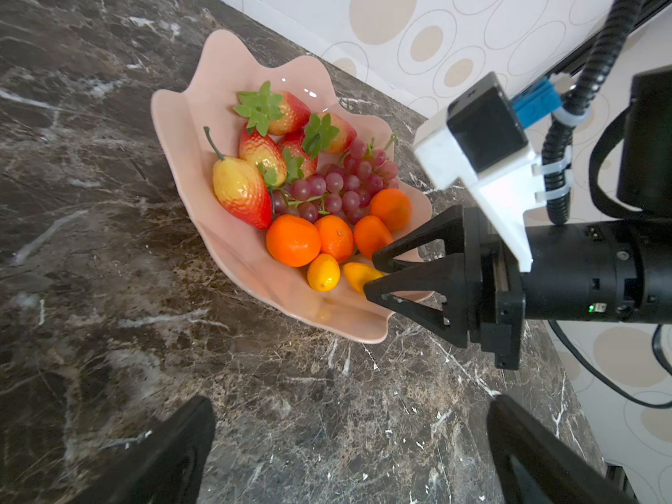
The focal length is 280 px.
Depth estimate for the pale pink fruit bowl, please.
[1] 212 mm [2] 117 mm [3] 381 mm [4] 65 mm
1
Estimate depth: the small yellow fruit located at (323, 270).
[1] 221 mm [2] 376 mm
1
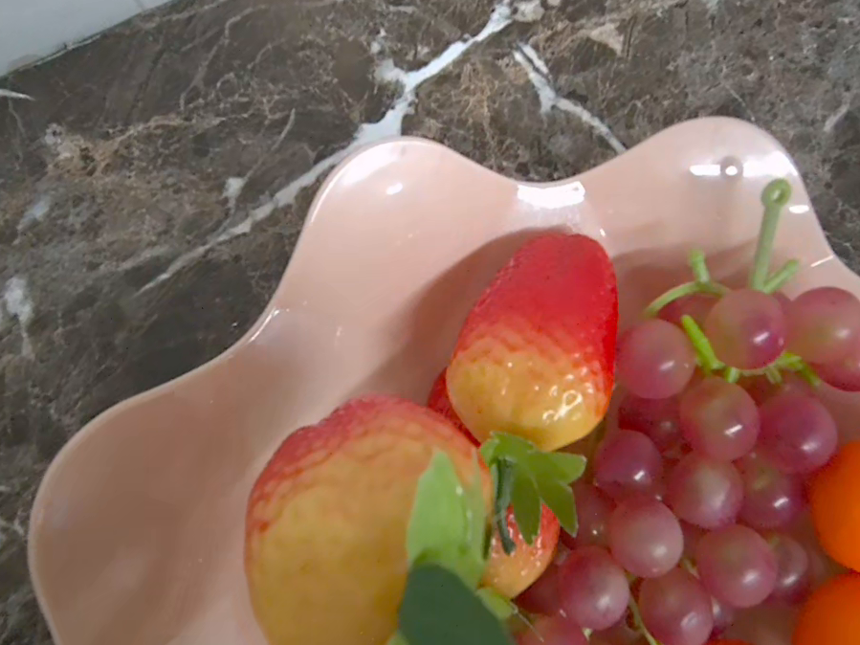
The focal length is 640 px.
Depth estimate for the outer strawberry located at (530, 375), please.
[1] 249 mm [2] 143 mm [3] 83 mm
2
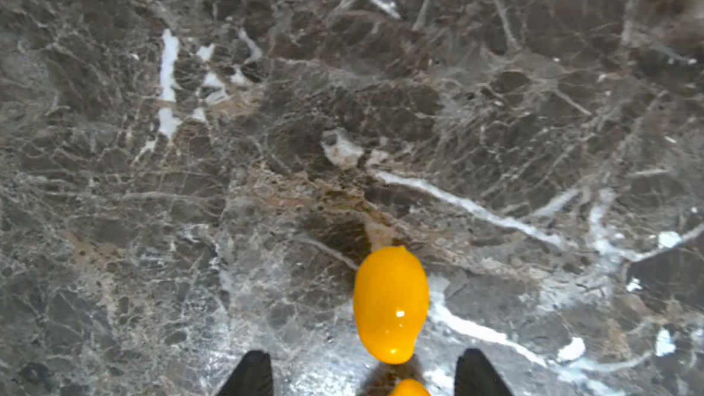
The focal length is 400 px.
Depth estimate for the yellow oval fruit located at (391, 285), please.
[1] 286 mm [2] 66 mm [3] 138 mm [4] 32 mm
3
